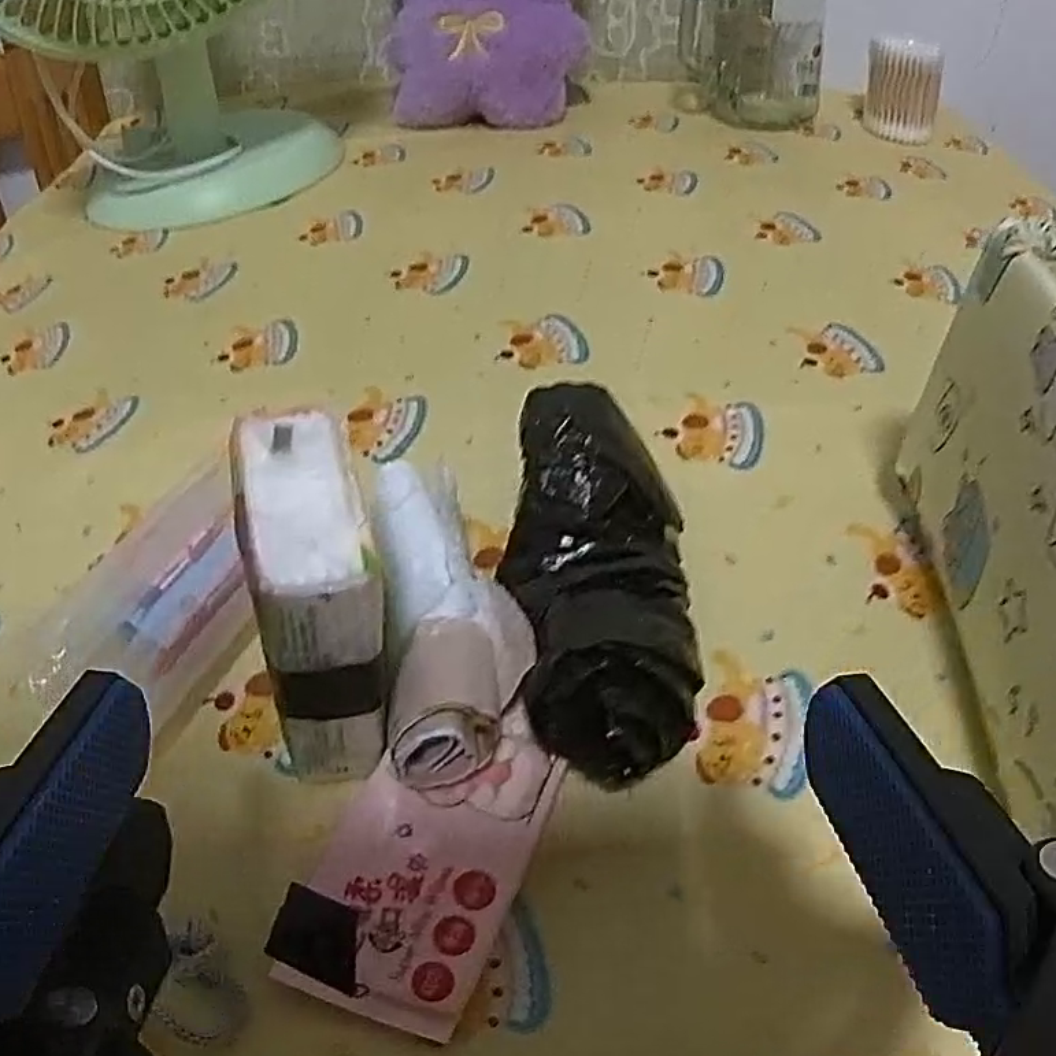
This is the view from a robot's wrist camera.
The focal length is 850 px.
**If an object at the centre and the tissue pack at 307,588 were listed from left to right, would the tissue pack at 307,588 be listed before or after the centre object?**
before

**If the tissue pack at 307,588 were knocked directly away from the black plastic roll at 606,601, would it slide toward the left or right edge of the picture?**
left

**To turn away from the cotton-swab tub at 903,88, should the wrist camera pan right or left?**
left

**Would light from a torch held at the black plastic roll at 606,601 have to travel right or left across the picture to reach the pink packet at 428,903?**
left

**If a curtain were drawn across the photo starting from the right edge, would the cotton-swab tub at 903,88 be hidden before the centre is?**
yes

